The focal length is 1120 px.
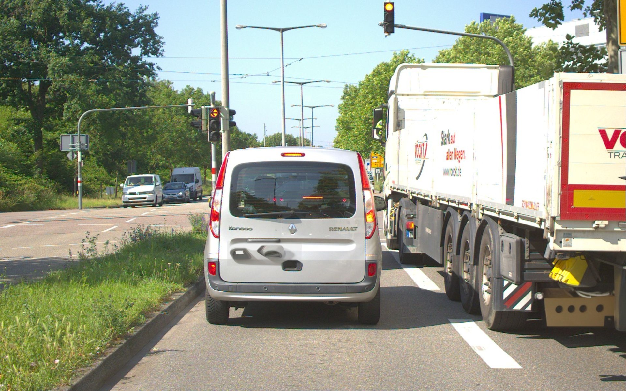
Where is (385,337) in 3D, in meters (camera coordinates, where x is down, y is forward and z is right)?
(1.37, 10.57, 0.70)

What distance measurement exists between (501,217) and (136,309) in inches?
137

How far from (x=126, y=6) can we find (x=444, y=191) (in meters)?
67.2

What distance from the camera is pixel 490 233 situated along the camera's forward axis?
11330 mm

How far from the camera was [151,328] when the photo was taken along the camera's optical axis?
10.1 metres

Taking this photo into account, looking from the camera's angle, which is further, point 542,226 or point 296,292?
point 296,292

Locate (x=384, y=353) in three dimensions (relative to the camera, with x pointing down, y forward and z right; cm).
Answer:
(148, 1031, 68)

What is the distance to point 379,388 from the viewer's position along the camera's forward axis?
8.03m

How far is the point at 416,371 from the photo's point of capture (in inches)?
341

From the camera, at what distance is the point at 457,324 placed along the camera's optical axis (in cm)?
1137

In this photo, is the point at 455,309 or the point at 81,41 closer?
the point at 455,309

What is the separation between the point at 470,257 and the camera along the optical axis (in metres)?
12.7

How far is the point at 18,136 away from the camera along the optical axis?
255 feet

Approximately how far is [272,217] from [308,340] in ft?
3.97

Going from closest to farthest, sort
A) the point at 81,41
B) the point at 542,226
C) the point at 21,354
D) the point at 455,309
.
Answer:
the point at 21,354 < the point at 542,226 < the point at 455,309 < the point at 81,41

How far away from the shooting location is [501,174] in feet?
33.7

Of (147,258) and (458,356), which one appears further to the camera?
(147,258)

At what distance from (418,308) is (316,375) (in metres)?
4.44

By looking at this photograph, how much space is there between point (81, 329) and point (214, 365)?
1088 mm

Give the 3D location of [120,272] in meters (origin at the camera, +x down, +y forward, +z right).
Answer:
(0.99, 13.74, -2.34)

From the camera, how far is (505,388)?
7.80 metres

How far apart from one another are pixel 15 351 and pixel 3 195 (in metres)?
49.2

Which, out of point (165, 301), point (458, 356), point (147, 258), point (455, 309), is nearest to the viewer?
point (458, 356)
